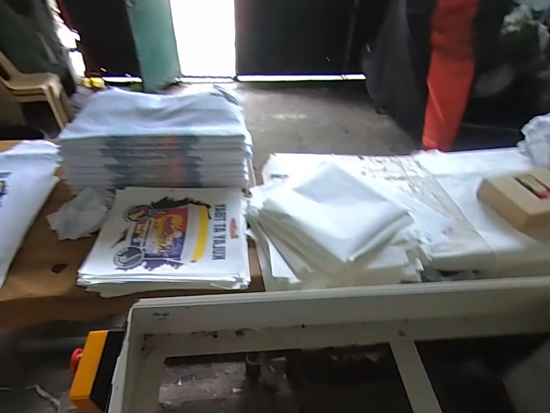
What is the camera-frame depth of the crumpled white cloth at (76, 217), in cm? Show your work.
Opposite edges: (56, 234), (113, 194)
Real size across the line of sight ≈ 20.1 cm
Size in the image = √((113 − 56)² + (234 − 194)²) = 70 px
Focal length ≈ 340 px
Depth = focal length × real size / size in the image = 340 × 20.1 / 70 = 97.6 cm
